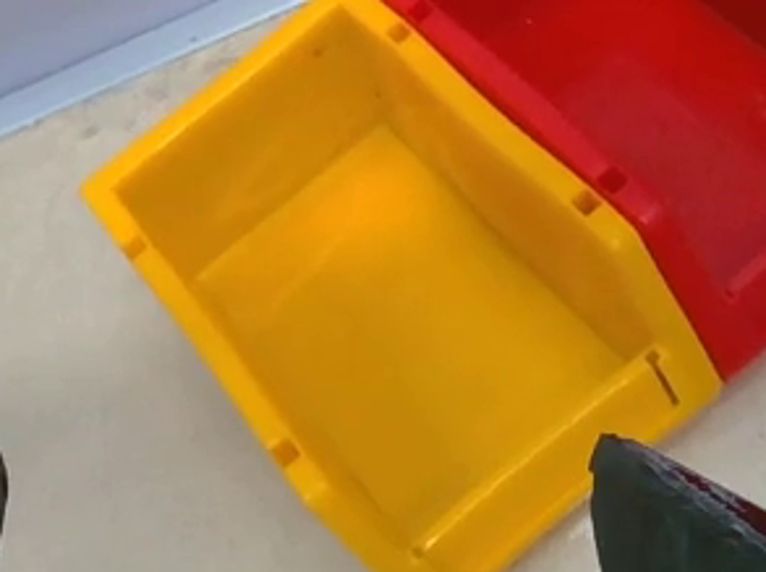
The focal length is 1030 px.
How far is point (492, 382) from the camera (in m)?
0.366
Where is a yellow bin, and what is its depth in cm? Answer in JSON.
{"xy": [427, 317], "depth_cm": 38.2}
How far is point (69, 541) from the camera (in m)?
0.390
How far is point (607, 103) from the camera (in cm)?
39.2
